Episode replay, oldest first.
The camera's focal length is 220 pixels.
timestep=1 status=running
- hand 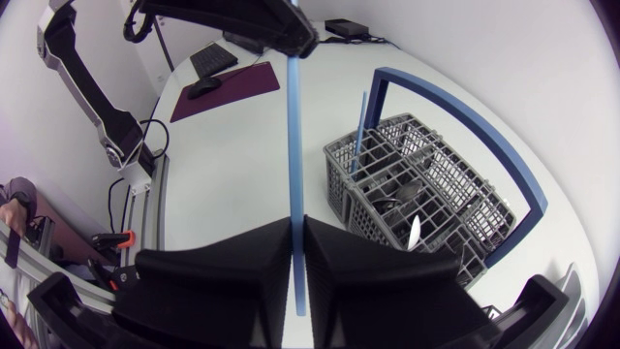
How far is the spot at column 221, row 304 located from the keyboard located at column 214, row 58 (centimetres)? 101.3 centimeters
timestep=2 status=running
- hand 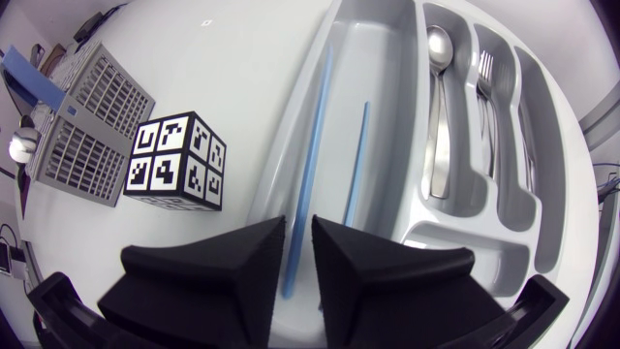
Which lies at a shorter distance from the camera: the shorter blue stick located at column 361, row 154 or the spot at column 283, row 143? the spot at column 283, row 143
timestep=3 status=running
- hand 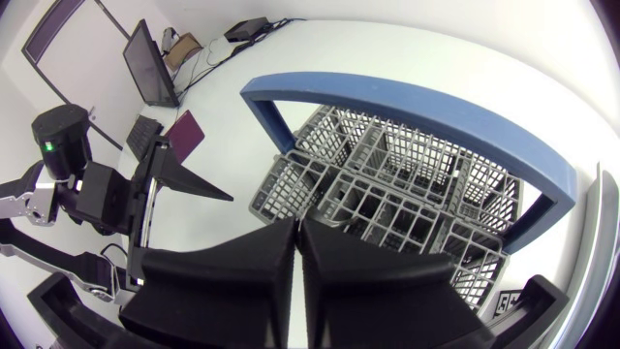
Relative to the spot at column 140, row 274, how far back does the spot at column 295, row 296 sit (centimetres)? 11.0 centimeters
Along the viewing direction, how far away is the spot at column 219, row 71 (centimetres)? 75.8 centimeters
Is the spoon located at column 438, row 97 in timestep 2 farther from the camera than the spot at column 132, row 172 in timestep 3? no
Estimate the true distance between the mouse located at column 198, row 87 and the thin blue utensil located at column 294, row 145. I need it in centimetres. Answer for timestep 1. 67.7 centimeters
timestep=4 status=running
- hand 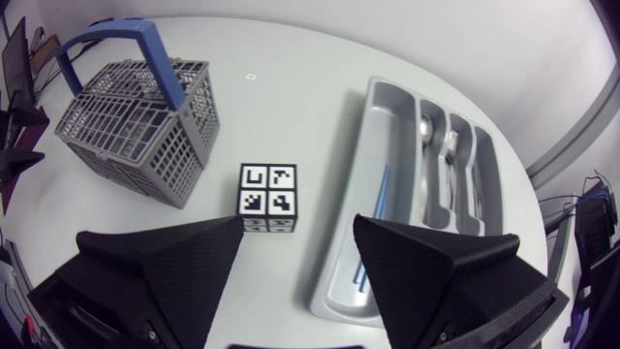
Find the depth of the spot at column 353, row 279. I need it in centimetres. 22.8 centimeters
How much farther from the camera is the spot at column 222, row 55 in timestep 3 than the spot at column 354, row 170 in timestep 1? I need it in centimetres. 62.3 centimeters
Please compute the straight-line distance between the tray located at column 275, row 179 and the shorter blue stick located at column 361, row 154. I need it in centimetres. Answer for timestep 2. 7.8 centimeters
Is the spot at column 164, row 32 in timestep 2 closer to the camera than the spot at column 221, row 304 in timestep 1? no
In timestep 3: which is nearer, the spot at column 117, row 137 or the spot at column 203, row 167 the spot at column 203, row 167
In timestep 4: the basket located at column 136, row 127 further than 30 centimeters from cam no
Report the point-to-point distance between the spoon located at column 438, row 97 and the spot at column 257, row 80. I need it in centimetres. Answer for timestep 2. 18.4 centimeters
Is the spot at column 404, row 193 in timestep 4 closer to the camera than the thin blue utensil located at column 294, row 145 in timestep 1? no
